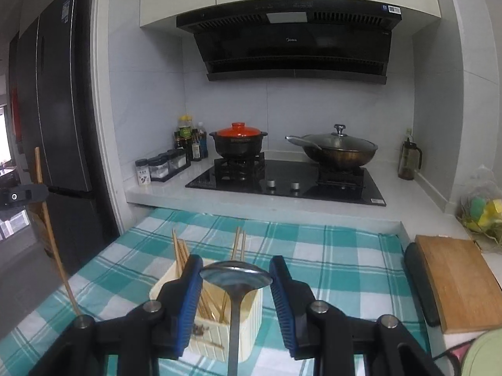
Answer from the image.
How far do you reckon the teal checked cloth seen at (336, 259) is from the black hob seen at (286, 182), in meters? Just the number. 0.411
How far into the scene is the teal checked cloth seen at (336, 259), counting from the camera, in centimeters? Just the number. 55.7
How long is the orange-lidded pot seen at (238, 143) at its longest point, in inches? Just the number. 8.1
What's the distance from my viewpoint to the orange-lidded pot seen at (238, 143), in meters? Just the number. 0.925
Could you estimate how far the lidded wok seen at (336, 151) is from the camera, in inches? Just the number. 29.4
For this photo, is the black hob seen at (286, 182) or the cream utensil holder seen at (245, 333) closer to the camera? cream utensil holder
